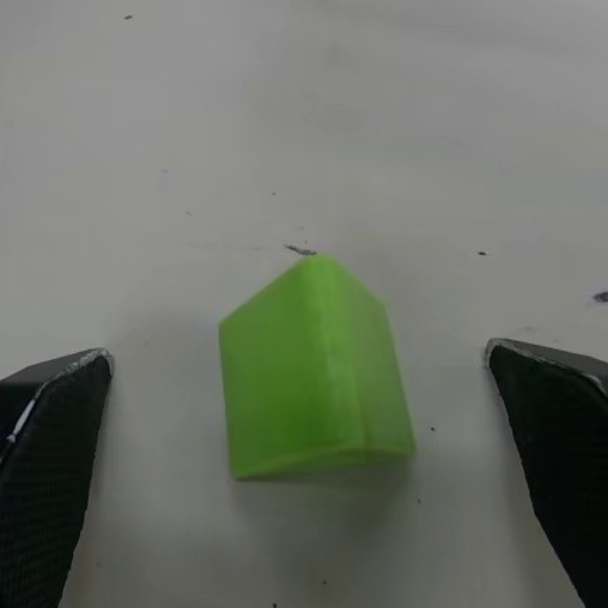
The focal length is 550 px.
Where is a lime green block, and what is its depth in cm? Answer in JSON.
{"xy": [317, 370], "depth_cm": 7.5}
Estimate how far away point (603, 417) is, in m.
0.068
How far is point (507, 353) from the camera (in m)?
0.094
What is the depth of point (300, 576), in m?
0.088
